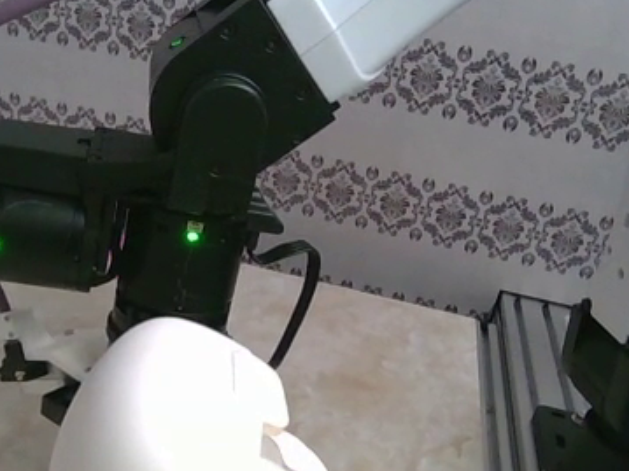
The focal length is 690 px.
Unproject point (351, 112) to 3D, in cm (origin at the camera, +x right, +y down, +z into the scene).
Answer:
(3.6, -12.3, 72.3)

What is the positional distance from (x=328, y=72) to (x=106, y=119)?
558 mm

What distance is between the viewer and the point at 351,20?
271 mm

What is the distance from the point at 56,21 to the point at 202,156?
0.566m

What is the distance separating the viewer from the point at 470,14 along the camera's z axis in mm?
672

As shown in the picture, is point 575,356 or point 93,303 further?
point 93,303

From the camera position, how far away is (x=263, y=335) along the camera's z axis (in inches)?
23.70

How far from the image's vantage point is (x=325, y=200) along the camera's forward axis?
0.761 metres

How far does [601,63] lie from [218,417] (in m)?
0.686

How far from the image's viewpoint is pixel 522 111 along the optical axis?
695mm

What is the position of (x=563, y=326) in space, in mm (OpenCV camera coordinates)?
(250, 93, 717)

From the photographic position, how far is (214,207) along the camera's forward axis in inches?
11.08

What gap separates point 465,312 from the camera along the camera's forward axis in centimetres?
77.8

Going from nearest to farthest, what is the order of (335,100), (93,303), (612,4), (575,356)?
(335,100), (575,356), (93,303), (612,4)

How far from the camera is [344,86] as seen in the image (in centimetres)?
27.8

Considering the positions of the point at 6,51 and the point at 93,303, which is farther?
the point at 6,51

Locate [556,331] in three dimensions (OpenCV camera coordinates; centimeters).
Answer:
(23.9, 9.7, 70.3)

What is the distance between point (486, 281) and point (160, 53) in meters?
0.560

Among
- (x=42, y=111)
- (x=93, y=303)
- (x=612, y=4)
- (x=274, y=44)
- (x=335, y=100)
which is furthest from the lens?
(x=42, y=111)

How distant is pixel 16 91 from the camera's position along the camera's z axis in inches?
30.66

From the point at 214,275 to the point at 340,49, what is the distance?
110mm

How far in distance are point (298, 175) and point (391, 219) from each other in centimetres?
11.0

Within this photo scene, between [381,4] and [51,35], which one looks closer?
[381,4]
